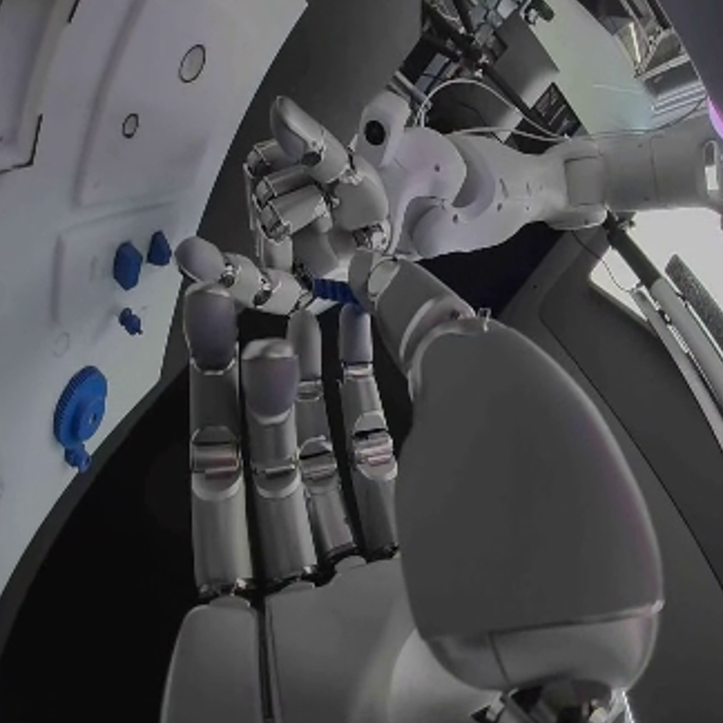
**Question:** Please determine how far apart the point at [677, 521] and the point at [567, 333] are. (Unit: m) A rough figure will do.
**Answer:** approx. 1.3 m

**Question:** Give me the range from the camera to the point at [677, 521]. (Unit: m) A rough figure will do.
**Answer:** approx. 0.7 m

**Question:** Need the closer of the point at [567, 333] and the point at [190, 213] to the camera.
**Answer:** the point at [190, 213]

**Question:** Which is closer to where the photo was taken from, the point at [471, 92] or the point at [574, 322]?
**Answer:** the point at [471, 92]

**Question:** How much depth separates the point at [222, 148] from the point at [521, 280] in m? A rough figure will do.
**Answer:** approx. 2.3 m

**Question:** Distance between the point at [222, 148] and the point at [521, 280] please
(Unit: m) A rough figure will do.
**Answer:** approx. 2.9 m

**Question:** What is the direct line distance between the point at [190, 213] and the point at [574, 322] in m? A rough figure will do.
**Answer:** approx. 2.2 m

